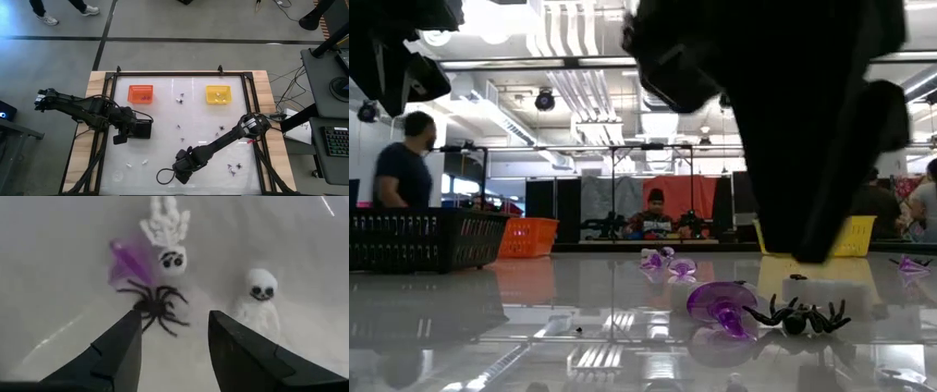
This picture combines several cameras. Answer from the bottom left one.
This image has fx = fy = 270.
<question>In the gripper's own frame, what is the left/right and up/down move toward the white skeleton @ x=165, y=225?</question>
<answer>0.6cm left; 3.8cm up.</answer>
<question>In the gripper's own frame, what is the left/right and up/down move toward the black spider @ x=156, y=305?</question>
<answer>1.0cm left; 0.0cm up.</answer>
<question>Is the gripper going to be short of the white skeleton @ x=165, y=225 even after moving 4cm in the direction it points? (yes/no)</question>
<answer>No.</answer>
